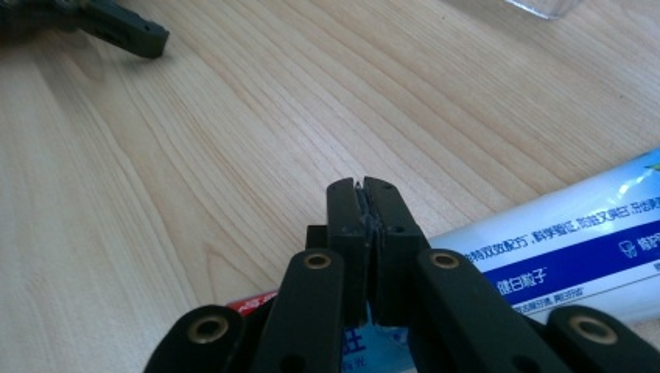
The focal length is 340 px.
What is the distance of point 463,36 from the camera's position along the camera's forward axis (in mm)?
179

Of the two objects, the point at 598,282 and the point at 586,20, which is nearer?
the point at 598,282

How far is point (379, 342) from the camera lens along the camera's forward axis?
77mm

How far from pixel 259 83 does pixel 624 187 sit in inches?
6.64

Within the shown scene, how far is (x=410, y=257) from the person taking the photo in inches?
2.96

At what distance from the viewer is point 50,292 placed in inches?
6.05

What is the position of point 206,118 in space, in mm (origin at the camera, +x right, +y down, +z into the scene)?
(-67, -37, 184)

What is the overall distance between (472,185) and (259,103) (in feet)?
0.377

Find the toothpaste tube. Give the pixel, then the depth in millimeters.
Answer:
[578,240], 103 millimeters

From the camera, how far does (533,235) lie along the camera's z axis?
0.104 metres

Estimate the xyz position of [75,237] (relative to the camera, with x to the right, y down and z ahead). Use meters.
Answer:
(-0.124, 0.025, 0.164)

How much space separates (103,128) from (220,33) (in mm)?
90

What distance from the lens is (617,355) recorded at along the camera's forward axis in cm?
5.0

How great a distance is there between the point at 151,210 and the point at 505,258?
0.501 feet

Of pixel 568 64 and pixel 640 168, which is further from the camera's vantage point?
pixel 568 64

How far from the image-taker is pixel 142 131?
0.187m

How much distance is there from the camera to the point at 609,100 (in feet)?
0.492

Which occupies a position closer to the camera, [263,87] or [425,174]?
[425,174]
